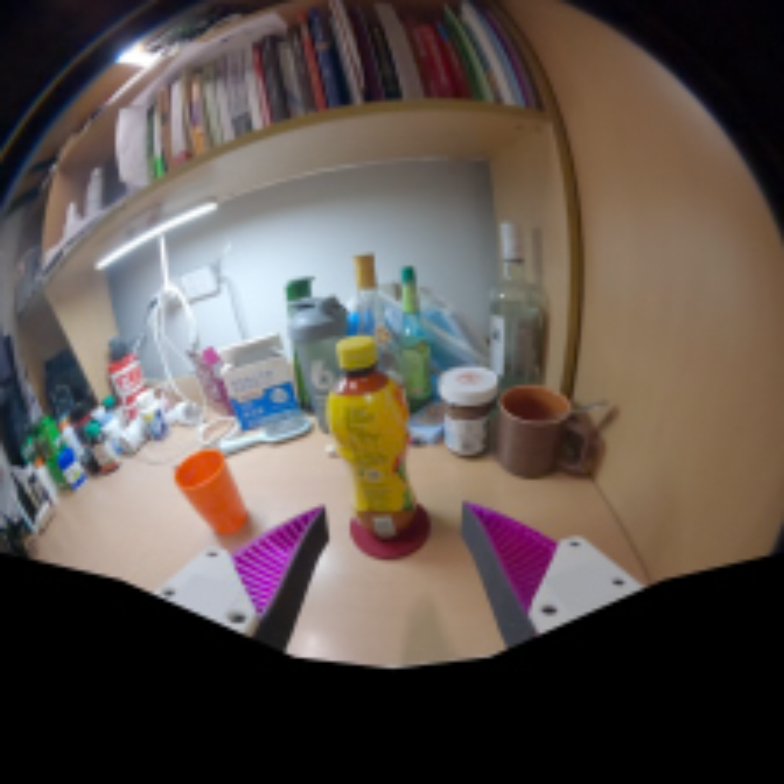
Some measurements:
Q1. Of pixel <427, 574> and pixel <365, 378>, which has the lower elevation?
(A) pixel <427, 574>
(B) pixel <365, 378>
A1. A

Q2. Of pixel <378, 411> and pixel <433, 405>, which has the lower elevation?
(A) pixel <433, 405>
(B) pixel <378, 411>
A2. A

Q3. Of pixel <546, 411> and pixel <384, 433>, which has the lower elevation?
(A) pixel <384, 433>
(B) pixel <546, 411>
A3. B

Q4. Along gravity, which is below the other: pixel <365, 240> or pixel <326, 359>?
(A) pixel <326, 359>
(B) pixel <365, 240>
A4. A

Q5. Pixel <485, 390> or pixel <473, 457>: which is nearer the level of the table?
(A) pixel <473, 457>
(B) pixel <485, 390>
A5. A

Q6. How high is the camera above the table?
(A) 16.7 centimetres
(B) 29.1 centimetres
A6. B

